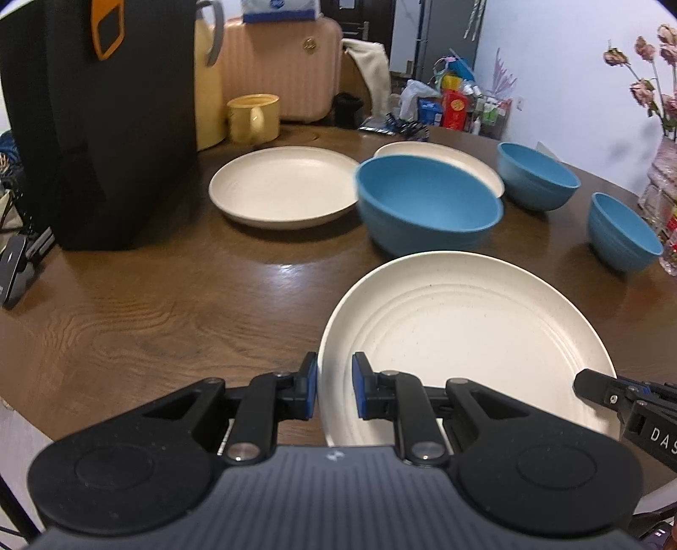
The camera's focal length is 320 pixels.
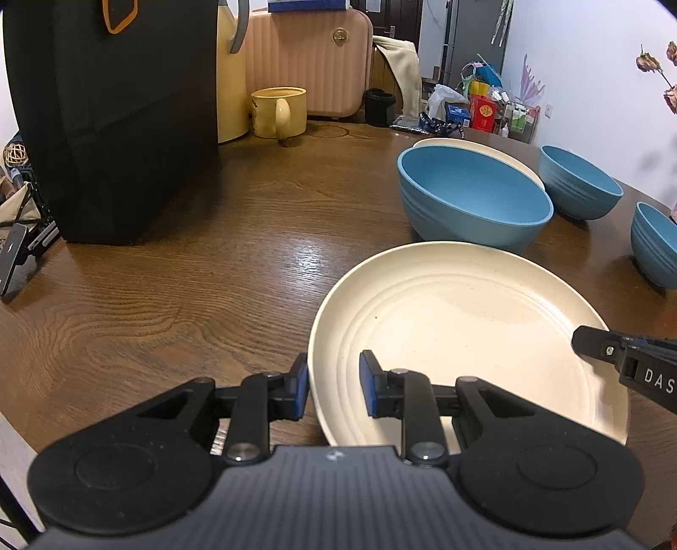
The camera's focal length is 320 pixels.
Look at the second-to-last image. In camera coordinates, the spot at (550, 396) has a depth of 0.16 m.
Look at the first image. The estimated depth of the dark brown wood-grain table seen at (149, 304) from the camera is 0.26 m.
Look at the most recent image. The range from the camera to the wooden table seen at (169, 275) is 0.25 m.
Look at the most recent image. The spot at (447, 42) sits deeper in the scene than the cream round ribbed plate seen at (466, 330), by 2.09 m.
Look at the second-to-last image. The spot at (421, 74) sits 2.58 m from the camera.
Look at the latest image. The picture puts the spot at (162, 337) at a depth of 0.21 m.
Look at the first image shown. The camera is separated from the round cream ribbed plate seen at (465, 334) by 0.19 m.
